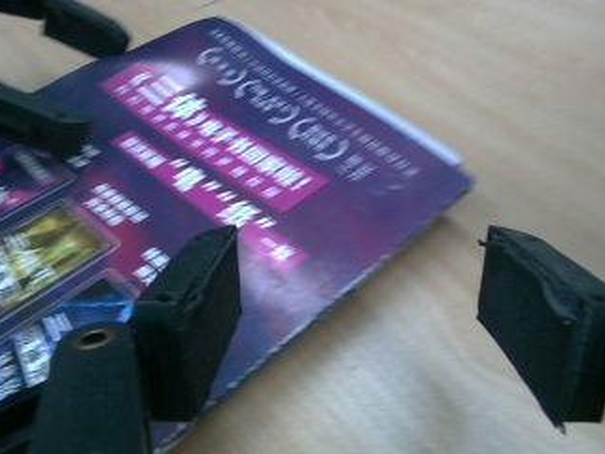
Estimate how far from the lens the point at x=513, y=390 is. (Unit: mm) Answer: Estimated at 134 mm.
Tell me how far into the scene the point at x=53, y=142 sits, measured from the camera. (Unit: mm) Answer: It's 183 mm away.
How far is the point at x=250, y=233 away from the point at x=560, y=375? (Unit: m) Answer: I get 0.115 m.
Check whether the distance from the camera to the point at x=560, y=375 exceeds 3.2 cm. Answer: Yep
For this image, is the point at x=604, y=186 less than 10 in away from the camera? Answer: Yep
